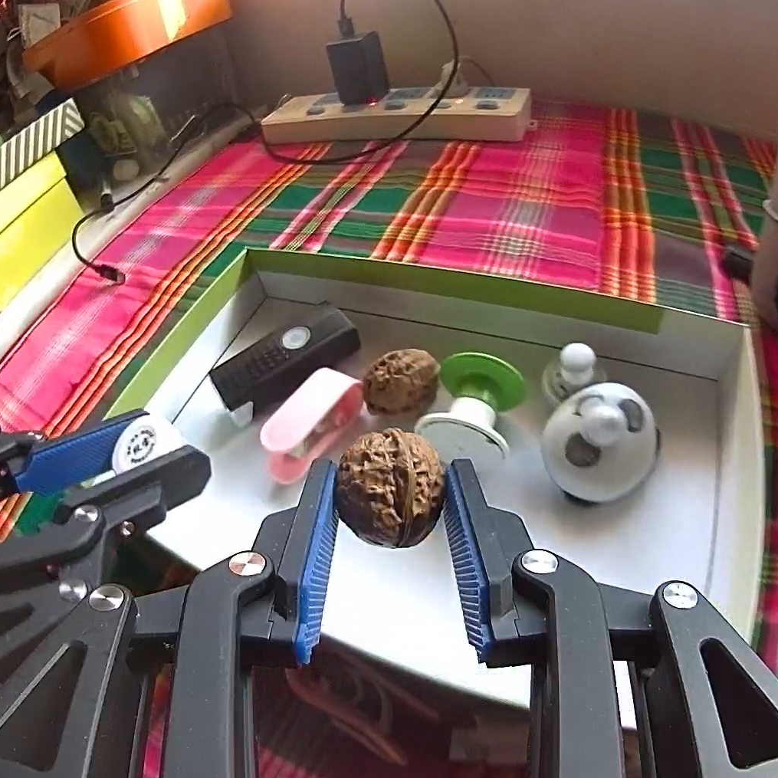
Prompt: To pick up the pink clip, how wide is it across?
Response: 2.4 cm

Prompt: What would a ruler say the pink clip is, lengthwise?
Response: 4.7 cm

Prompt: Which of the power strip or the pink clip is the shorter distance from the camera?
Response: the pink clip

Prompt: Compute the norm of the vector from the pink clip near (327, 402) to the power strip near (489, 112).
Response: 28.2 cm

